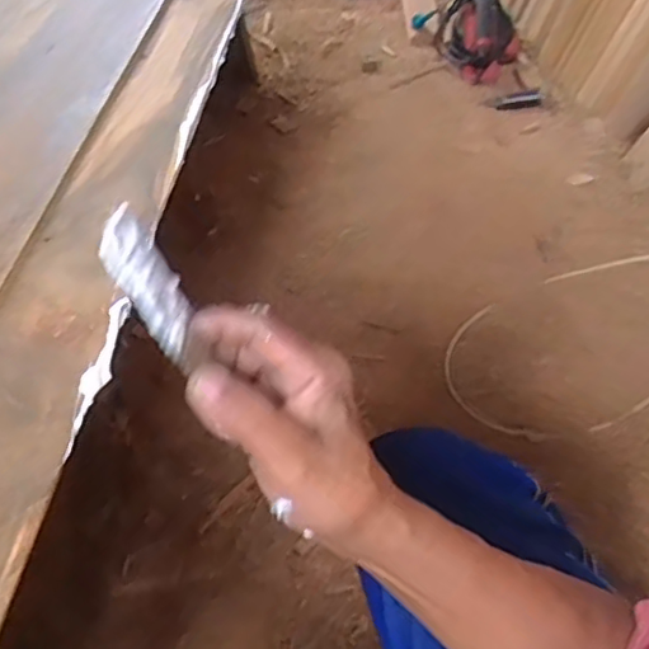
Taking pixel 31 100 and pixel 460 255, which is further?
pixel 460 255

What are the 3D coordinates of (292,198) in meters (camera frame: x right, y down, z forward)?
(-0.062, -0.247, 1.459)

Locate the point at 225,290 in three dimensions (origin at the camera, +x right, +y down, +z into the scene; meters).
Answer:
(-0.179, -0.062, 1.341)

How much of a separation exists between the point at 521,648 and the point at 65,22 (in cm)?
46.1

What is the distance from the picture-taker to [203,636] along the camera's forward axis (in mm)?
835

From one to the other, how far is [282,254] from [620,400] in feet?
2.12

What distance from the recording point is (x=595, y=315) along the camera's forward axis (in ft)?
4.02

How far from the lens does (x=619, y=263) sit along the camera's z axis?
1287mm

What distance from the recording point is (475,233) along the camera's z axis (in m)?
1.32

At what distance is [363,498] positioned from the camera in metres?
0.36

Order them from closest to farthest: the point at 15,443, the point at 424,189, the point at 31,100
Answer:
the point at 15,443
the point at 31,100
the point at 424,189

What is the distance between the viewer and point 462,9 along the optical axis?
166.7 cm

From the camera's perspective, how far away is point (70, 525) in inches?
42.42

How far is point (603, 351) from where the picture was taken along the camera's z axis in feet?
3.85

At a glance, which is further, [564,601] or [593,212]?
[593,212]

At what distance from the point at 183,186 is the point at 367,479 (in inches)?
44.71

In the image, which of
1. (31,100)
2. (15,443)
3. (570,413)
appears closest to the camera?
(15,443)

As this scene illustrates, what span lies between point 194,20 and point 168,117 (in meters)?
0.12

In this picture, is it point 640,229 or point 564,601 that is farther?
point 640,229

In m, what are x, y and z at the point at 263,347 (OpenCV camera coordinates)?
(-0.030, 0.011, 0.370)

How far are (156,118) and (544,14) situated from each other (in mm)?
1455

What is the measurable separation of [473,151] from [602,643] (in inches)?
48.28

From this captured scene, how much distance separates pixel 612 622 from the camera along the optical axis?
413mm
